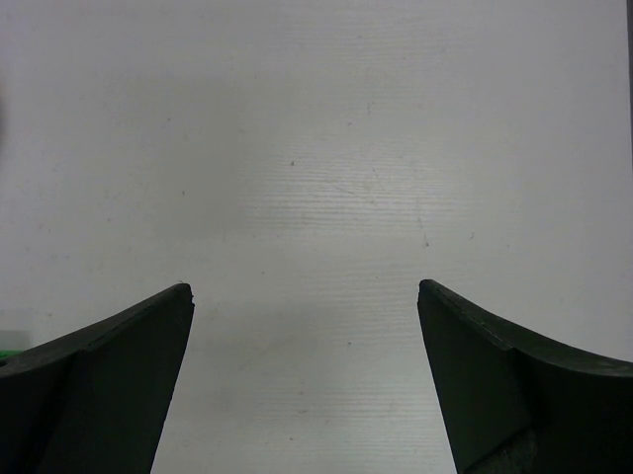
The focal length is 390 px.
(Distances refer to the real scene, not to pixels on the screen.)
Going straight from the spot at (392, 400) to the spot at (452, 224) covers 14.8 cm.
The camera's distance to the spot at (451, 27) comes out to 31.8 cm.
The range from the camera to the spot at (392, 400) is 30.6 cm.
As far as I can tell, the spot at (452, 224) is 31.3 cm from the camera.
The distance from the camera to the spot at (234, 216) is 30.3 cm.
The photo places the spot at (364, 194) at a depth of 30.9 cm.
